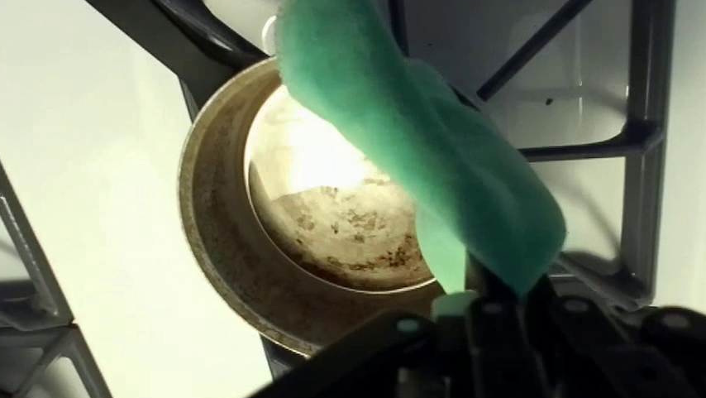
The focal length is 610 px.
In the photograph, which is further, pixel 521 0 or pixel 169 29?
pixel 521 0

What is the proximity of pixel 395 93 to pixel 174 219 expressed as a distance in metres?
0.296

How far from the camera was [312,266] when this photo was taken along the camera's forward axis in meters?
0.360

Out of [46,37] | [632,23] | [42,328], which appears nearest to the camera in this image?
[632,23]

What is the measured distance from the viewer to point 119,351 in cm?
48.3

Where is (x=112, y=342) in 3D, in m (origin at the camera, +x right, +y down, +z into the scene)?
(-0.185, 0.111, 0.481)

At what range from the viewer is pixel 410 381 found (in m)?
0.117

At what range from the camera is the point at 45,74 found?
0.383 m

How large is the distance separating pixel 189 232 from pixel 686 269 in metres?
0.285

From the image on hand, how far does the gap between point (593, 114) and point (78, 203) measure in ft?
1.109

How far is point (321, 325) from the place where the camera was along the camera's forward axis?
0.334 m

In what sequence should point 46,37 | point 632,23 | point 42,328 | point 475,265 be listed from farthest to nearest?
point 42,328 > point 46,37 > point 632,23 > point 475,265

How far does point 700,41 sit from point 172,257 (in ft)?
1.149

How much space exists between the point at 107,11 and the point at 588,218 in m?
0.288

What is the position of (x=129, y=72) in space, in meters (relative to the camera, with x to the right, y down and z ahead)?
(-0.132, -0.075, 0.371)

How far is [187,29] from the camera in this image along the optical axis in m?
0.271

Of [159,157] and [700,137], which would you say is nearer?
[700,137]

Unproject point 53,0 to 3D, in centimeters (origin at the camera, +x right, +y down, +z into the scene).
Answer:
(-16.9, -11.2, 35.9)

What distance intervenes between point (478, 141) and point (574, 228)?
249 mm

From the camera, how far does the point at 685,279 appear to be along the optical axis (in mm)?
354

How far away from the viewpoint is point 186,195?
0.294 metres

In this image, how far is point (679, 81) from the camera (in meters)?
0.306

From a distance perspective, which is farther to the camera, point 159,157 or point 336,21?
point 159,157
